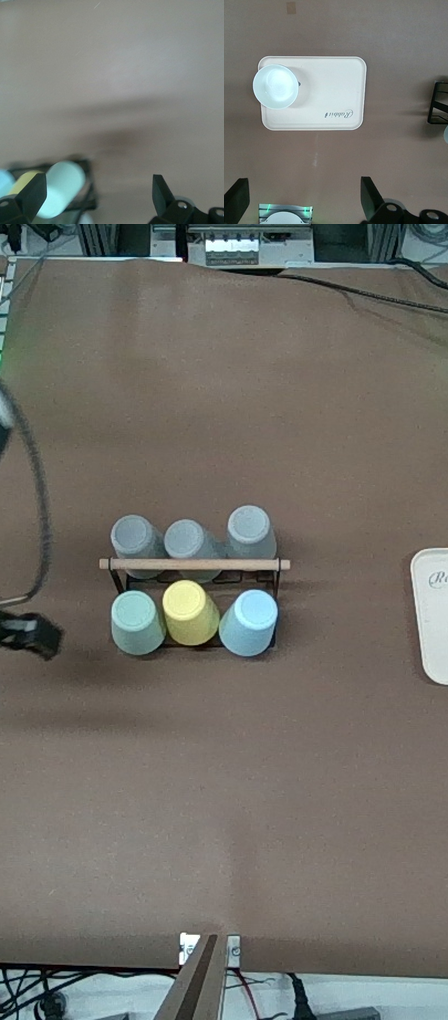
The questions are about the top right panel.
### Exercise: find the lateral displacement from the fingertips to the cream tray @ <345, 88>.
Right 9.1 centimetres.

### How far does the white bowl @ <275, 85> sit from the gripper fingertips?
40.9 centimetres.

### Looking at this photo, what's the depth of the cream tray @ <345, 88>?
56.0 centimetres.

